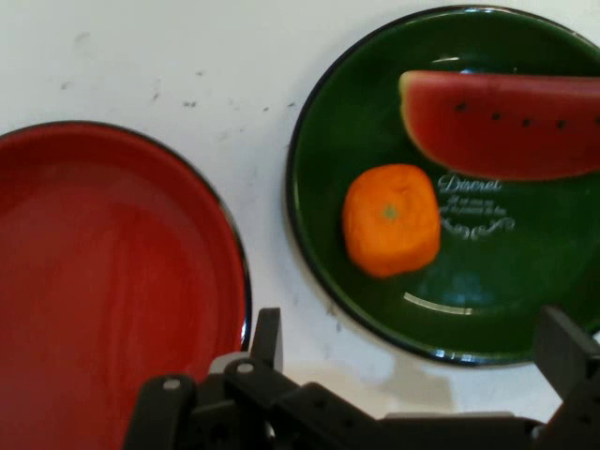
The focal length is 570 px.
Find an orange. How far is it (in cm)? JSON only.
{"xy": [390, 216], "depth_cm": 31.9}
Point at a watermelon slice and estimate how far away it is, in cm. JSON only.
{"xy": [488, 126], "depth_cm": 32.2}
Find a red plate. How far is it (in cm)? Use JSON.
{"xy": [126, 288], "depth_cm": 37.0}
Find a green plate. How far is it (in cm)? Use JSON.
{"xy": [519, 252], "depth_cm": 35.6}
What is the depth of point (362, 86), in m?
0.38
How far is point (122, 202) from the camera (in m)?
0.38
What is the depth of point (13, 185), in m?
0.38
